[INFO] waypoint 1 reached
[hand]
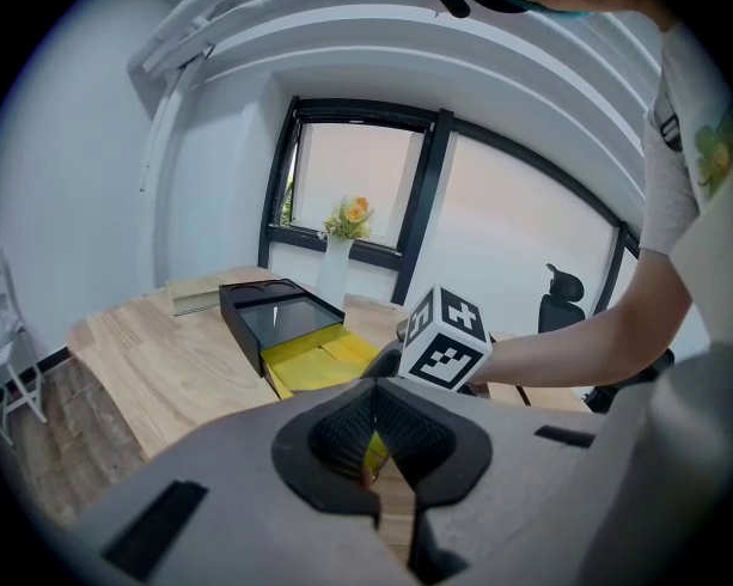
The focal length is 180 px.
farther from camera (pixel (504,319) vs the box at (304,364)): pixel (504,319)
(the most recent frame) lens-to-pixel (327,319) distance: 16 inches
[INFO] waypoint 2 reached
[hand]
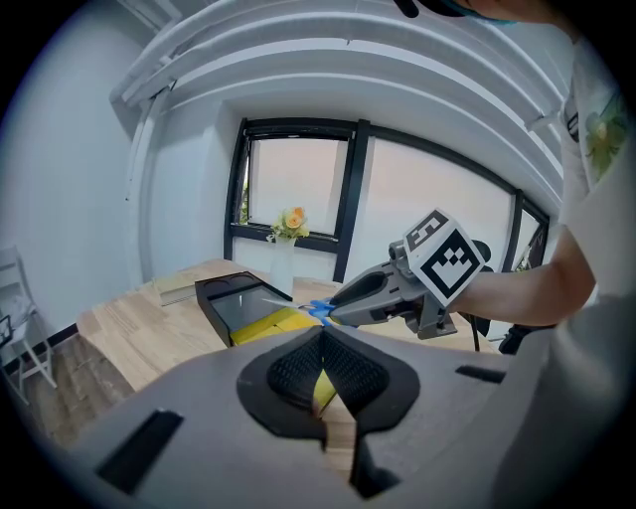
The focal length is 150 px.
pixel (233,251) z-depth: 47 inches
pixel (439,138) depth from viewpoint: 29 inches
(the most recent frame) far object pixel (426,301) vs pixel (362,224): pixel (362,224)
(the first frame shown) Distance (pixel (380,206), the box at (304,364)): 38 inches
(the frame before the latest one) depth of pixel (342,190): 41 inches
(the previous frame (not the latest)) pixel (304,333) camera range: 13 inches
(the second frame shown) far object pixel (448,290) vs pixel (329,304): pixel (329,304)
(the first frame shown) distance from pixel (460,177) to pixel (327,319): 42 inches
